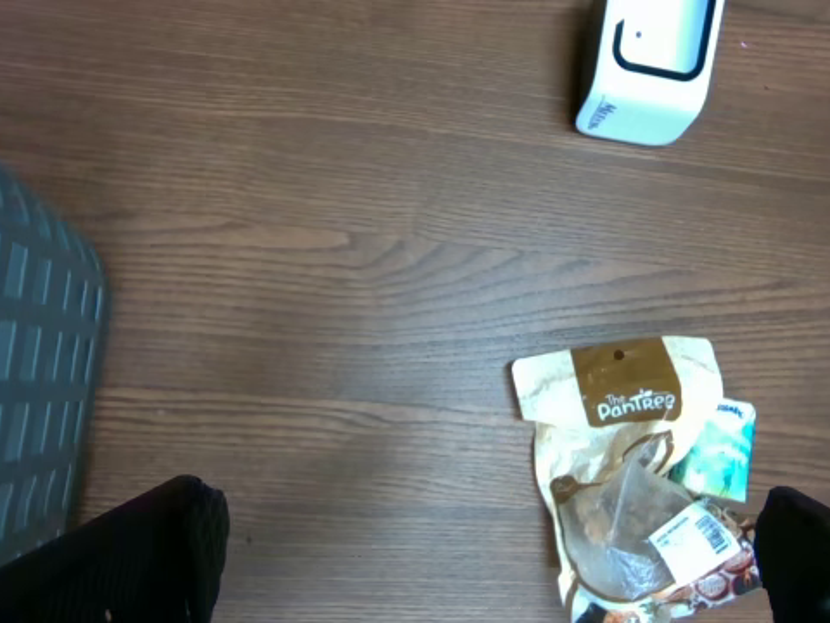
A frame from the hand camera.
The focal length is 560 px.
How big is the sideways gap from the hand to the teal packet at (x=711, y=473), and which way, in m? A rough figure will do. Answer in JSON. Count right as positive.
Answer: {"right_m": 0.17}
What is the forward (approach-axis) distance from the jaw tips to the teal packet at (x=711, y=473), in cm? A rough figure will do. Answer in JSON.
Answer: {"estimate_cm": 25}
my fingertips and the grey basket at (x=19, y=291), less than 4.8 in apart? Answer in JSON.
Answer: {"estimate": false}
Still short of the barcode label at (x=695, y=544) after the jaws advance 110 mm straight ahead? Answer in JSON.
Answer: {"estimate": true}
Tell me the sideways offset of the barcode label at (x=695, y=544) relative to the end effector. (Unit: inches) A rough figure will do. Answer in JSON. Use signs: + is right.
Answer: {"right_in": 6}
